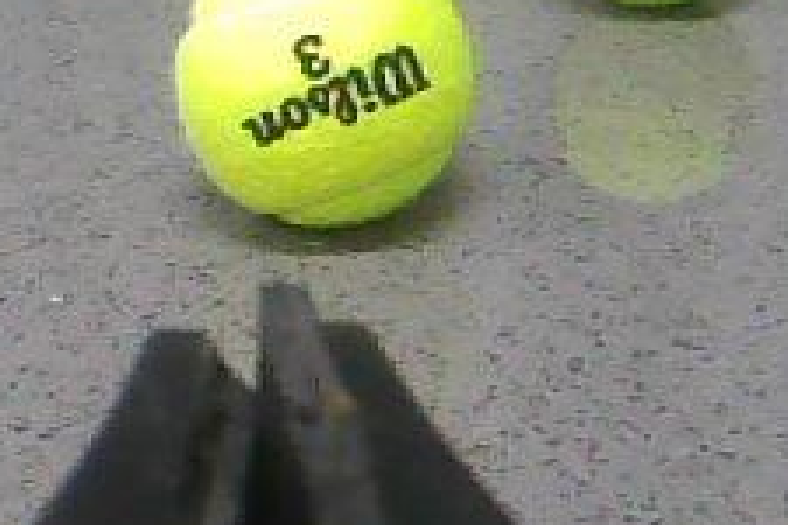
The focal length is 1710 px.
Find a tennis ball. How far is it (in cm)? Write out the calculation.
Position in the image: (327, 71)
Edge pixels: (190, 20), (455, 138)
Apparent span = sqrt((455 - 190)**2 + (138 - 20)**2) = 290 px
Actual span ~ 6.5 cm
Depth = focal length * actual span / apparent span = 1710 * 6.5 / 290 = 38.3 cm
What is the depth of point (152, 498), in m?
0.094
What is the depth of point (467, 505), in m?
0.092
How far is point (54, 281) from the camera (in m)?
0.379
